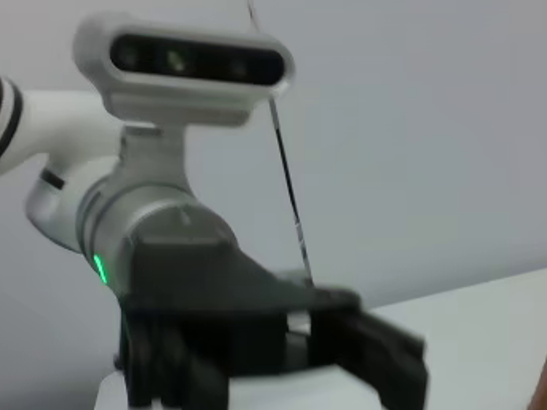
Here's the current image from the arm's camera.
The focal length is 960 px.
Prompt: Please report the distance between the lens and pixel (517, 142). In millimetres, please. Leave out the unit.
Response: 836

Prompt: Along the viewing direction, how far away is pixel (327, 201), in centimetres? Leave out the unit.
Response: 83.3

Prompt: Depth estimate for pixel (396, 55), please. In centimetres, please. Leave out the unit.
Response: 81.9

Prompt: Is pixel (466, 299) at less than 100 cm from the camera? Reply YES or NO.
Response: YES

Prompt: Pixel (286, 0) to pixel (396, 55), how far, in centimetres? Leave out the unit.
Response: 10.2

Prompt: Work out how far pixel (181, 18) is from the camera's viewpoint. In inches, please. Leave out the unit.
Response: 31.6

